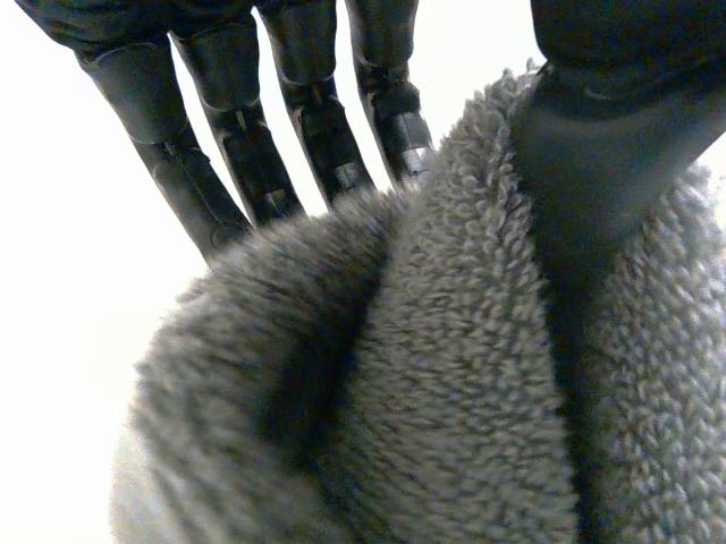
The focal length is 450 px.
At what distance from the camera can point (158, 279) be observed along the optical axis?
0.669 metres

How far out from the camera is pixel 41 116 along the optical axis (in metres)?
0.626

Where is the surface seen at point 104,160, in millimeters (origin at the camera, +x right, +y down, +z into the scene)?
(-388, -173, 661)

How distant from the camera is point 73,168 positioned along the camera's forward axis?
63.4cm

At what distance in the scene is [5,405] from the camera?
53.5 cm

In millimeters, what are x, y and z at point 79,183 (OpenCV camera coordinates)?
(-409, -134, 636)

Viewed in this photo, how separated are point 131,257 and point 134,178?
127 millimetres

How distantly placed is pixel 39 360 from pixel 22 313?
0.065 meters

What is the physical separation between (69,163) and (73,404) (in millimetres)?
337

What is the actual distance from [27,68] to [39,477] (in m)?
0.556

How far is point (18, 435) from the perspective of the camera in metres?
0.536

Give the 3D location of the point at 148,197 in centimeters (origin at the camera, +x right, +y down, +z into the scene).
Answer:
(-33.5, -12.1, 68.7)

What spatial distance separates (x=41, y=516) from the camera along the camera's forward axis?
532 millimetres

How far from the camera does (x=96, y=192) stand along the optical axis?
0.646 meters

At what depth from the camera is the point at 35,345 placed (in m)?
0.565

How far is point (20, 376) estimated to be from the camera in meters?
0.549
